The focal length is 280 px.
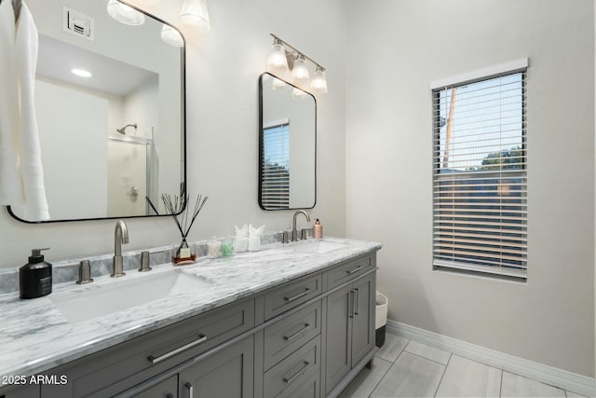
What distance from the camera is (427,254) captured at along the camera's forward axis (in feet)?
7.66

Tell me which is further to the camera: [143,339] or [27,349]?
[143,339]

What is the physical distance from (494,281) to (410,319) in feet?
2.45

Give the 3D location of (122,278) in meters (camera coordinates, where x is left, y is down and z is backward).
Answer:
(0.71, 0.32, -1.13)

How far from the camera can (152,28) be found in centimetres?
137

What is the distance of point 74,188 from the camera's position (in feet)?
3.73

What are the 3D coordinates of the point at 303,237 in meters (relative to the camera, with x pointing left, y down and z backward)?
(-0.04, 0.31, -2.22)

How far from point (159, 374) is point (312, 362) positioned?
0.84 metres

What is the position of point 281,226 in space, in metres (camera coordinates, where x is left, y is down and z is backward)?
(0.12, 0.21, -2.12)

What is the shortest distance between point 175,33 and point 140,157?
26.5 inches

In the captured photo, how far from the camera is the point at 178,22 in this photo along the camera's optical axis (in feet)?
4.82

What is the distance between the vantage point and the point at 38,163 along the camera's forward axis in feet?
2.88

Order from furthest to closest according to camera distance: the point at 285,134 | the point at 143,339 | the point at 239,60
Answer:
the point at 285,134 > the point at 239,60 > the point at 143,339

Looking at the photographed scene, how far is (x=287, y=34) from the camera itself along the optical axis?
7.12 feet

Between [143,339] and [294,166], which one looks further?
[294,166]

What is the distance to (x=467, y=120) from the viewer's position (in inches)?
86.2

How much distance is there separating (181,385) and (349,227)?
2.17m

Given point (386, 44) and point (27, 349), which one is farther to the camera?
point (386, 44)

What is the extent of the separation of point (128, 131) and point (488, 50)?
2473 mm

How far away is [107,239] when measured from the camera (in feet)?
4.04

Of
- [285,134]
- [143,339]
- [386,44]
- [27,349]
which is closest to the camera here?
[27,349]

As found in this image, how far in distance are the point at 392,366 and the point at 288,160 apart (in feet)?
5.63

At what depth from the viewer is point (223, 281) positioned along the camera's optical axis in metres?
1.10
